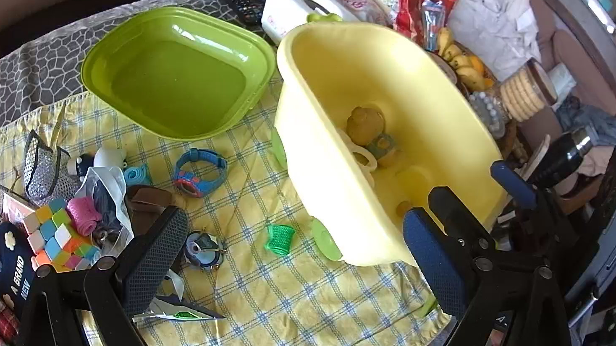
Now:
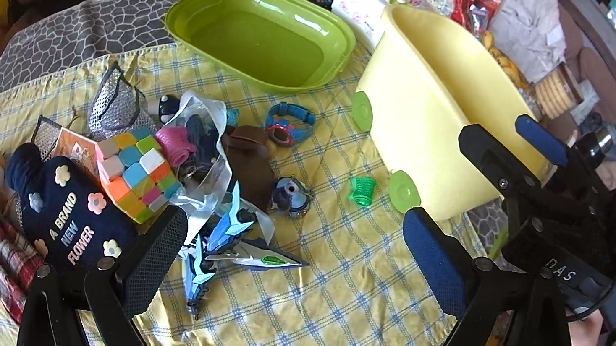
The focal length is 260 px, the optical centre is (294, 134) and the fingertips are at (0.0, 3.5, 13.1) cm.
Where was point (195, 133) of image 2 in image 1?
[103, 198]
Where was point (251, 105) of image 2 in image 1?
[165, 153]
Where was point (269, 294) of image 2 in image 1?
[189, 344]
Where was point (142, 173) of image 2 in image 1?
[57, 246]
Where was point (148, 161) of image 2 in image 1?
[60, 236]
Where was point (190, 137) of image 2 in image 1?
[97, 203]
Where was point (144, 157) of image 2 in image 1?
[57, 231]
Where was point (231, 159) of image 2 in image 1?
[135, 224]
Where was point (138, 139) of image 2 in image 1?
[54, 212]
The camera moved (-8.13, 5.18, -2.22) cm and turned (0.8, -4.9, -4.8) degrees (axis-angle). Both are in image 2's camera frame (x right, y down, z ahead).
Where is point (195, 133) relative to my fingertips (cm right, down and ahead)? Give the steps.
Match in image 1: (103, 198)
Lens distortion: too large to triangulate
Depth by eye ≈ 23.2 cm
Right of the camera ≈ -9.3 cm
Down from the camera ≈ 0.0 cm
From the fingertips = (right, down, depth) - fingertips = (-9.3, 0.0, 23.2) - (0.0, 3.5, 13.1) = (-9.3, -3.5, 10.1) cm
Between the fingers? no
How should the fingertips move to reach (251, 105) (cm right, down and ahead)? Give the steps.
Match in image 1: (165, 153)
Lens distortion: too large to triangulate
Depth by eye ≈ 32.6 cm
Right of the camera = (x - centre x) * depth / focal length = (251 - 294) * 32.6 / 260 = -5.4 cm
Down from the camera = (y - centre y) * depth / focal length = (105 - 134) * 32.6 / 260 = -3.6 cm
From the fingertips = (right, down, depth) - fingertips = (-5.4, -3.6, 32.6) - (0.0, 3.5, 13.1) = (-5.4, -7.1, 19.5) cm
Between the fingers? no
